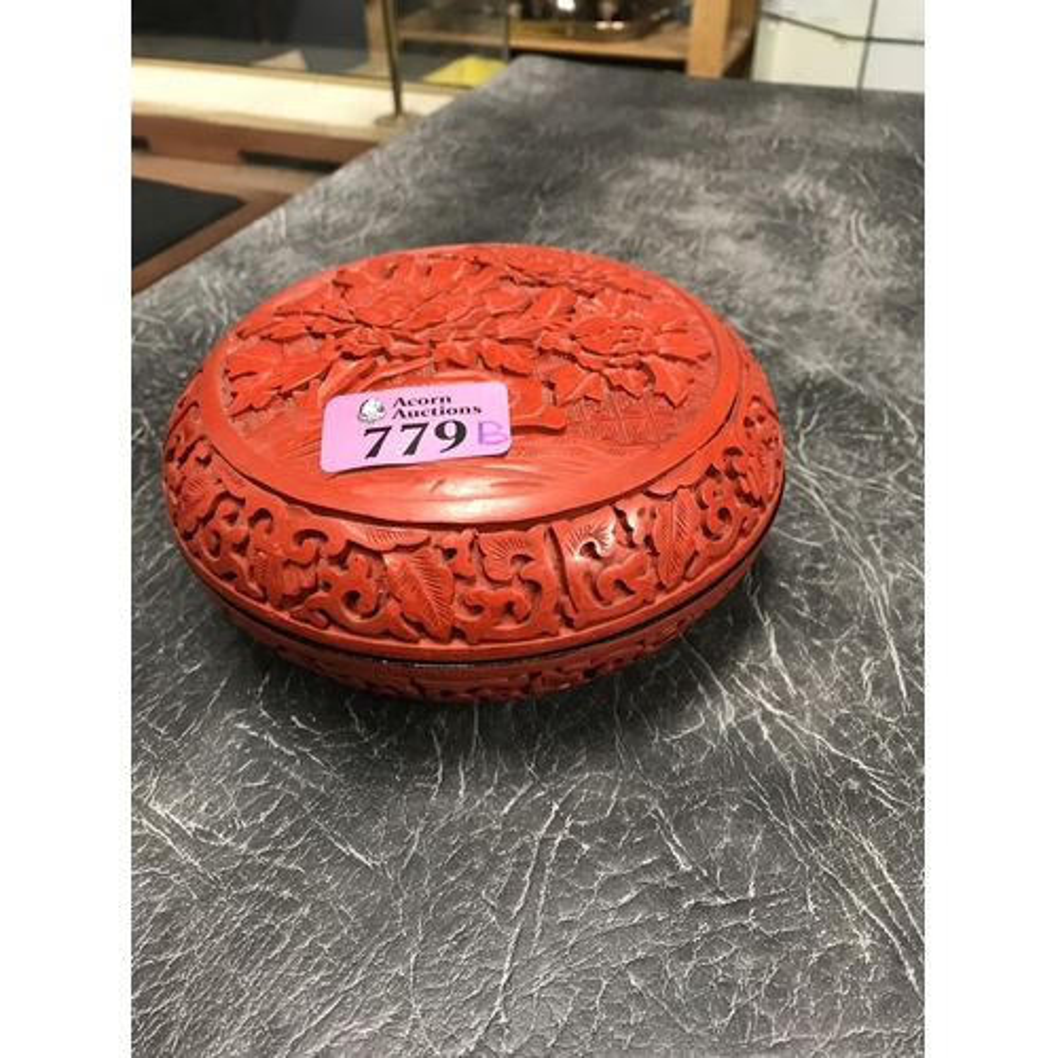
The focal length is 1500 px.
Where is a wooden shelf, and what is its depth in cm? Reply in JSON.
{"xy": [640, 47], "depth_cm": 194.9}
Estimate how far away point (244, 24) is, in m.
1.747
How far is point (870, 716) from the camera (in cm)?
99.9
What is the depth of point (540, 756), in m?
0.979
